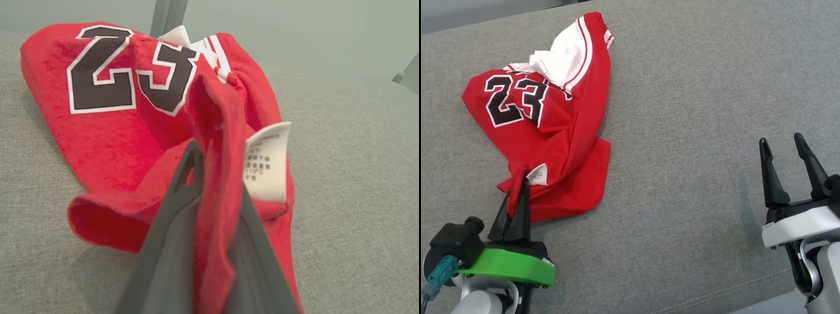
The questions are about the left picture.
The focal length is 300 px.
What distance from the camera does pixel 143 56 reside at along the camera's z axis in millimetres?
192

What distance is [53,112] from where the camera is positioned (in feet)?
0.632

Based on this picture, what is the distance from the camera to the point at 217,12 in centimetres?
68.1

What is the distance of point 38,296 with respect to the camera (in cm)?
14.0

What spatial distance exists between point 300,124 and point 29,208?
0.870ft

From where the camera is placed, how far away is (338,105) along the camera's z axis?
396 millimetres

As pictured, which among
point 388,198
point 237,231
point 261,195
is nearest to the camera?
point 237,231

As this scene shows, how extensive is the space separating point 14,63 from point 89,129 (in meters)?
0.129

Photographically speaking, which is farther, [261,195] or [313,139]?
[313,139]

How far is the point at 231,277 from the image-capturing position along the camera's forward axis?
0.063m

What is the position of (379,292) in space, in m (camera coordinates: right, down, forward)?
(0.115, 0.092, 0.208)

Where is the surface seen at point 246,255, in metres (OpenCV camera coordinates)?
(0.008, 0.021, 0.066)

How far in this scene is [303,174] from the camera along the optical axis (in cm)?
26.2

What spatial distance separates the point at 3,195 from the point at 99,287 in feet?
0.255

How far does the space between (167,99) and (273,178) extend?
0.107 meters

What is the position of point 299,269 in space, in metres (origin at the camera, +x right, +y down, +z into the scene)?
(0.058, 0.072, 0.197)

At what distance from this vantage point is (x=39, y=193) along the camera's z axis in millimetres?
173

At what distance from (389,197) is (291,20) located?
2.109ft

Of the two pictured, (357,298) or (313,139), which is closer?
(357,298)

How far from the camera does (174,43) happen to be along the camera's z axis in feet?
0.676

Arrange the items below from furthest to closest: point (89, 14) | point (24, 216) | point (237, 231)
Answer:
point (89, 14), point (24, 216), point (237, 231)

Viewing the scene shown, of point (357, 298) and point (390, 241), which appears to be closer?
point (357, 298)

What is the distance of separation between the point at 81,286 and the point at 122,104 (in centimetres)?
11.5
